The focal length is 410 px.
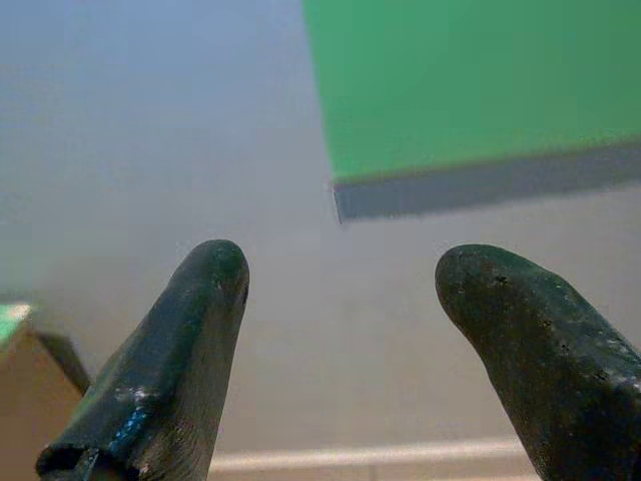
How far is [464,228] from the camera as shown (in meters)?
0.424

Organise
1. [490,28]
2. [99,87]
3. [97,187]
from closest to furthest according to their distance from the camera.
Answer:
1. [490,28]
2. [99,87]
3. [97,187]

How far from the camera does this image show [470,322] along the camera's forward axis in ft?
0.293

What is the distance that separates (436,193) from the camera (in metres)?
0.404

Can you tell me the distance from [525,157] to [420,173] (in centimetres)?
9.6

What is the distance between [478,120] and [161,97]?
28.7 centimetres

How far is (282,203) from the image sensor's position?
0.422m

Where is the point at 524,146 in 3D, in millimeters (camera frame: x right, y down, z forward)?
(184, -80, 365)

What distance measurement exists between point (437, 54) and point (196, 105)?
0.216 metres

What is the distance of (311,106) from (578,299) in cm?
32.8

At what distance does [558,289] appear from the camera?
0.071 meters

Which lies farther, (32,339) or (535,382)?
(32,339)

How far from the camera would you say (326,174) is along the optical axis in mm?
402

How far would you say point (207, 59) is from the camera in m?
0.353

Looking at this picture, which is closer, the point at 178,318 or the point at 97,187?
the point at 178,318

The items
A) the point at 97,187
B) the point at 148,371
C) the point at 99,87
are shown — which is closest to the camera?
the point at 148,371

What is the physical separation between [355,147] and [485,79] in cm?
12.2

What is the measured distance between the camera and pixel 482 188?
398 mm

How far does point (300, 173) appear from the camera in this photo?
0.403 m

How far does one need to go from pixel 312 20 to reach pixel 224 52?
82mm

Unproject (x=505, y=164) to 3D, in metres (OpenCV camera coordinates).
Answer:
(0.174, -0.067, 0.381)

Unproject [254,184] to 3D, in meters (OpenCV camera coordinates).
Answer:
(-0.067, -0.052, 0.413)

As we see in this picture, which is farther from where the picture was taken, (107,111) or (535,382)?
(107,111)
